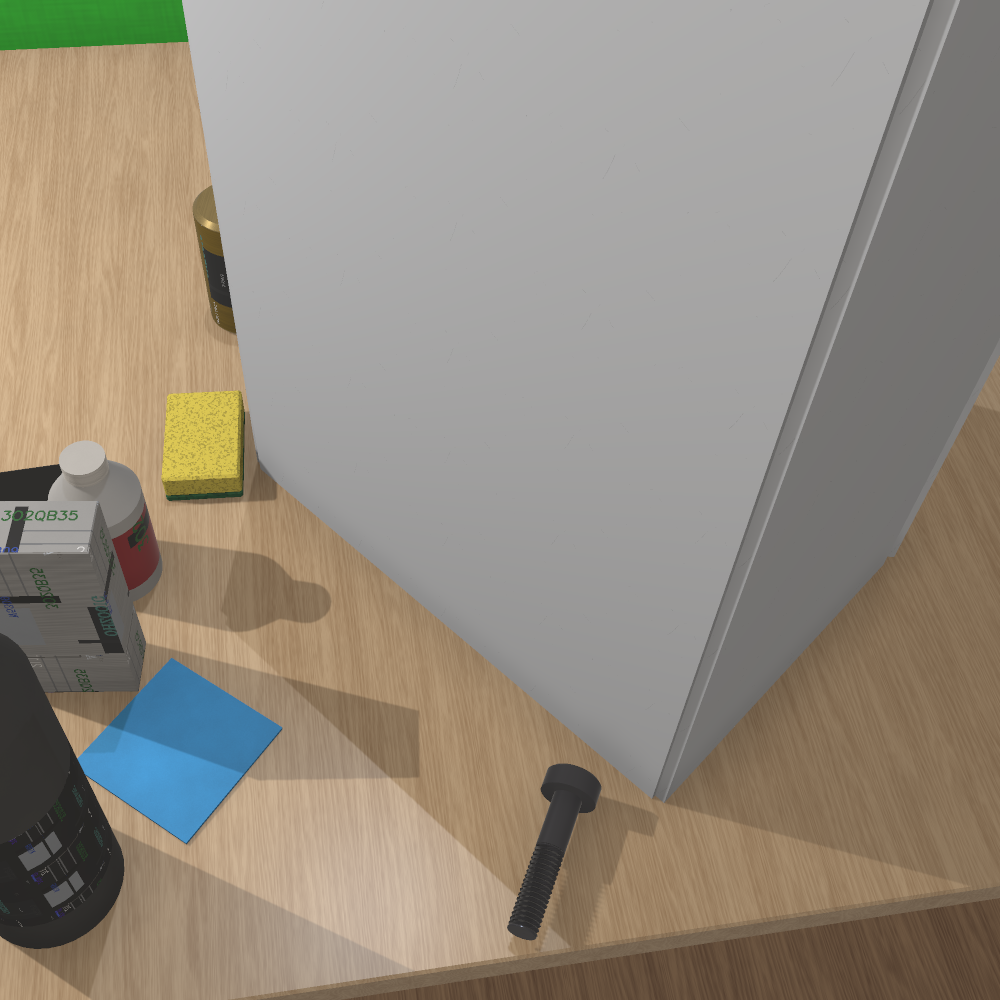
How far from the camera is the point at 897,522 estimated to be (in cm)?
89.8

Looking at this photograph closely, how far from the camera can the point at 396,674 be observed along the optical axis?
88.9 centimetres

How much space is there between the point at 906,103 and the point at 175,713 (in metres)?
0.639

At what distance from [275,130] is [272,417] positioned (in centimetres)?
27.7

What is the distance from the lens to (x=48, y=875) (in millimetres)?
689

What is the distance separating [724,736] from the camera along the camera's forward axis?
86.9cm

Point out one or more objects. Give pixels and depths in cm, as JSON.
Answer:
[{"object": "box", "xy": [68, 597], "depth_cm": 77.3}, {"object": "bolt", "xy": [552, 842], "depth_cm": 78.7}]

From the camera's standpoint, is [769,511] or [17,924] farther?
[17,924]

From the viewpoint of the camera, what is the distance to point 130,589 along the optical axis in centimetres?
90.3

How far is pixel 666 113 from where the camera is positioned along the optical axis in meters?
0.481

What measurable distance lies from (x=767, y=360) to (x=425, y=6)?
8.50 inches

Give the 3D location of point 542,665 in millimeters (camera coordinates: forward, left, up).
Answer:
(840, -29, -112)

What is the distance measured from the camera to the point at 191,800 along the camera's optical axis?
32.29 inches

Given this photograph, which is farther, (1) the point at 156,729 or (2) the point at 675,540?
(1) the point at 156,729

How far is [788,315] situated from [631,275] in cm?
8.2

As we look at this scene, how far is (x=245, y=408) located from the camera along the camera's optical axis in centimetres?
103.7

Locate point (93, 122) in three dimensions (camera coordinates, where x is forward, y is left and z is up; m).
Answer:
(1.264, 0.415, 0.385)
